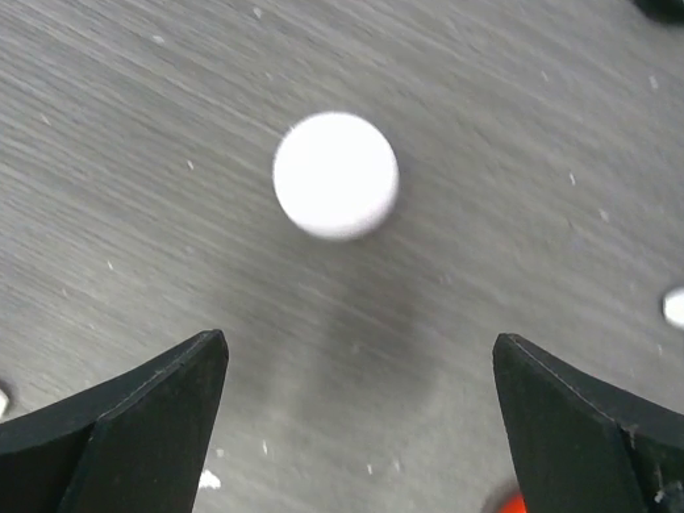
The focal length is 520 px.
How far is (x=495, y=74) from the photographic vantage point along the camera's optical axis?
8.80 inches

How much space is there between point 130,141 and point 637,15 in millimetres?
226

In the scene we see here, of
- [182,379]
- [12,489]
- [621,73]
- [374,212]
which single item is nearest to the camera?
[12,489]

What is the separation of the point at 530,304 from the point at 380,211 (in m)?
0.077

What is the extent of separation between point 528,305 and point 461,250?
0.124ft

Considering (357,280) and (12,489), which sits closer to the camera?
(12,489)

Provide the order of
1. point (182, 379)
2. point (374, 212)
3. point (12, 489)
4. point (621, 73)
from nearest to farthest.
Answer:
1. point (12, 489)
2. point (182, 379)
3. point (374, 212)
4. point (621, 73)

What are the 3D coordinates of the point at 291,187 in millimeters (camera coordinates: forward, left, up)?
(204, 20, 27)

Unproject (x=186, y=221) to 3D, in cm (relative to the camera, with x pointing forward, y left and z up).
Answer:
(21.7, 6.4, 1.4)

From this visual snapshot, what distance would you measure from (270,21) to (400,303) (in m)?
0.130

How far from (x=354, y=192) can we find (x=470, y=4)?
0.329 ft

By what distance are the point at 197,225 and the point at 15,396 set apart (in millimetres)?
101

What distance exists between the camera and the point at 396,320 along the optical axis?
217 mm

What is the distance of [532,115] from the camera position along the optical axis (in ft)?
0.731

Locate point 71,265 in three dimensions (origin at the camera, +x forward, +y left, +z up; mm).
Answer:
(215, 110, -4)

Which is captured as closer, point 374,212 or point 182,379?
point 182,379

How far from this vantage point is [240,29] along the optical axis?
0.222 m

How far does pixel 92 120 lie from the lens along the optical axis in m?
0.219

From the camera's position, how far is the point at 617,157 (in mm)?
223

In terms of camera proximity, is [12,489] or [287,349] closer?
[12,489]

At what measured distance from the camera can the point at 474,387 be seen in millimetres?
216

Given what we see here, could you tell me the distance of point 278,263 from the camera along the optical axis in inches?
8.54

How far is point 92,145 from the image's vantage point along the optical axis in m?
0.218
